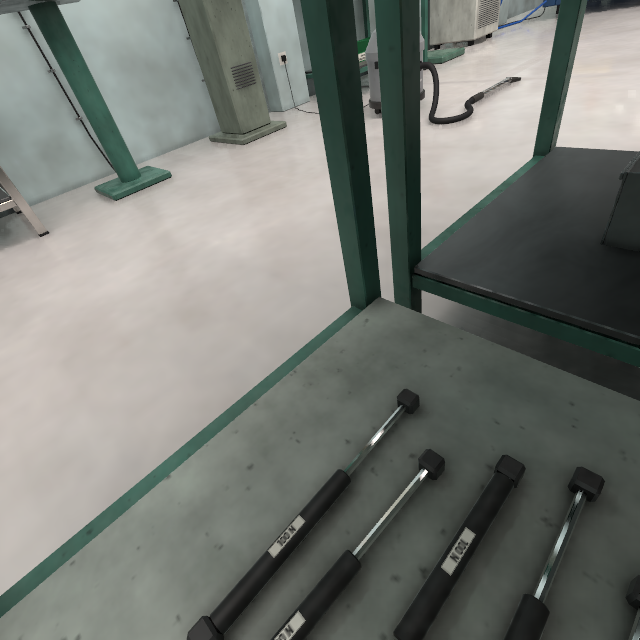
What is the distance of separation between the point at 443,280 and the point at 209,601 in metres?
0.539

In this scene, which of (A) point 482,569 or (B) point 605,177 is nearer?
(A) point 482,569

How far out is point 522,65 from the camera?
270.7 centimetres

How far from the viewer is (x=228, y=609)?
11.94 inches

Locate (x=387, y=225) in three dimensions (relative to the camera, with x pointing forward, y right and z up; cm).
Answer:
(122.6, 22.6, 31.7)

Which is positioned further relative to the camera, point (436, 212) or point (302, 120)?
point (302, 120)

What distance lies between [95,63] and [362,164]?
2626 millimetres

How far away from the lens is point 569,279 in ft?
1.833

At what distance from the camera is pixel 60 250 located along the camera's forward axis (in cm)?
160.1

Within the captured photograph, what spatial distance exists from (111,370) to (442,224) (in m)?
1.039

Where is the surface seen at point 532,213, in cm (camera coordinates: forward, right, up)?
(72.3, 42.0, 21.0)

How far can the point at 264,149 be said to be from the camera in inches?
88.67

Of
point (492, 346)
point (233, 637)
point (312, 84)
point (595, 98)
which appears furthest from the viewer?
point (312, 84)

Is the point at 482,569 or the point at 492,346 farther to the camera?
the point at 492,346

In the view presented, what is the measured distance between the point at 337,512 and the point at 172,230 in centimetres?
145.2

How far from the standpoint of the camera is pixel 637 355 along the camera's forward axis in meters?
0.466

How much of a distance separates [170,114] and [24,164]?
98.0cm

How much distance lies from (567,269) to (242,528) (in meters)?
0.589

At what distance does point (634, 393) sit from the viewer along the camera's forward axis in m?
0.618

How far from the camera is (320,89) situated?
0.424 metres

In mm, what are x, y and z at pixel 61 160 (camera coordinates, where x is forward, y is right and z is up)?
(2275, -1608, 992)

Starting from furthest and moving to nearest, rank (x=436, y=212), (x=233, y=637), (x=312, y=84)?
1. (x=312, y=84)
2. (x=436, y=212)
3. (x=233, y=637)

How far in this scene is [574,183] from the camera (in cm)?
78.3
